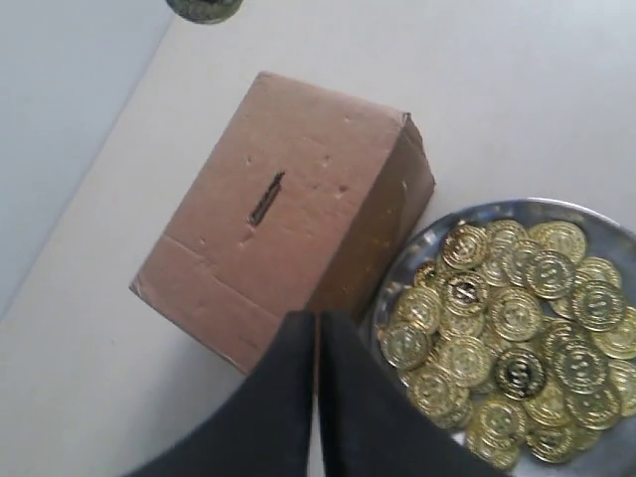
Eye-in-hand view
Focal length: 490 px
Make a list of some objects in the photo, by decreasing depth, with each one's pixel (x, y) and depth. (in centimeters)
round metal tray: [387, 286]; 37.6 cm
gold coin: [464, 247]; 36.9 cm
gold coin: [422, 306]; 36.5 cm
gold coin: [404, 345]; 35.8 cm
gold coin: [464, 293]; 35.7 cm
gold coin: [515, 261]; 35.1 cm
gold coin: [562, 237]; 34.6 cm
gold coin: [515, 314]; 34.1 cm
gold coin: [469, 363]; 34.0 cm
gold coin: [550, 274]; 34.0 cm
gold coin: [599, 269]; 33.4 cm
gold coin: [519, 373]; 32.7 cm
gold coin: [599, 306]; 32.5 cm
brown cardboard box: [308, 194]; 32.5 cm
gold coin: [548, 408]; 31.6 cm
gold coin: [578, 366]; 31.6 cm
gold coin: [619, 342]; 31.6 cm
gold coin: [548, 444]; 31.0 cm
gold coin: [622, 373]; 30.9 cm
gold coin: [600, 409]; 30.5 cm

